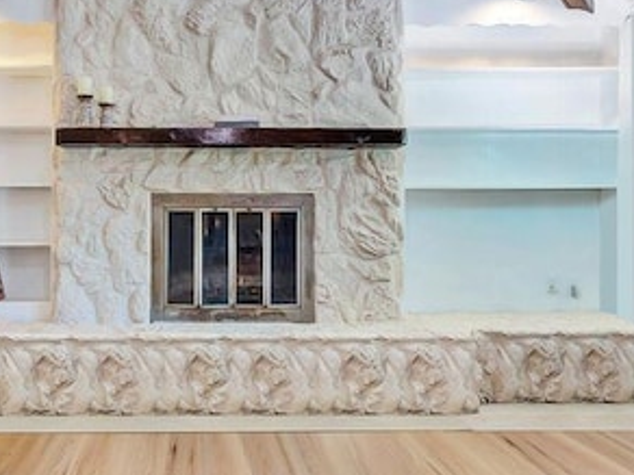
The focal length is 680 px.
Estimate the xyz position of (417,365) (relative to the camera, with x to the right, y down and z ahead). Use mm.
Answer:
(523, 682, 3706)

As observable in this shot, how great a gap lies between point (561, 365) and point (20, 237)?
132 inches

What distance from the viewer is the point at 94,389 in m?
3.52

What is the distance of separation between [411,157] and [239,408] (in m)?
2.02

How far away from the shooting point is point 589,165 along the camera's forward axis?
4.67m

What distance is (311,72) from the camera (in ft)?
13.4

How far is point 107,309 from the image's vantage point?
12.8ft

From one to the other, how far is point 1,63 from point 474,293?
3437 mm

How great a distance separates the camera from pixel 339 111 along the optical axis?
13.4 ft

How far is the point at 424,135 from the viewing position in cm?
460

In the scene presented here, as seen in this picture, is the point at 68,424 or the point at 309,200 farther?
the point at 309,200

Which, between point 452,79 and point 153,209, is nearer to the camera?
point 153,209

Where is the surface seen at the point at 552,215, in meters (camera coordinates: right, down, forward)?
(1.58, -0.15, 4.78)

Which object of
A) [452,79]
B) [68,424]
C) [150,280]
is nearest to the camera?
[68,424]

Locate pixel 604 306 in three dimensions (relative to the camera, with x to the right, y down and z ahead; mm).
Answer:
(1894, 459, 4748)

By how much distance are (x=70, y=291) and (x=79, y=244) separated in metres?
0.28

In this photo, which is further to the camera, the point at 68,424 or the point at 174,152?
the point at 174,152

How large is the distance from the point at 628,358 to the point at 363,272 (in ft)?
5.12

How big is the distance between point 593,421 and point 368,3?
2652 millimetres

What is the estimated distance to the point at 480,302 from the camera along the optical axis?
473 cm

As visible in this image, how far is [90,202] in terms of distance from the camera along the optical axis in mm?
3894

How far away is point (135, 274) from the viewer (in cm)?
393

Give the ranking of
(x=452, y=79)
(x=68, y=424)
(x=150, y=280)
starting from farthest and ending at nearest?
(x=452, y=79) > (x=150, y=280) > (x=68, y=424)
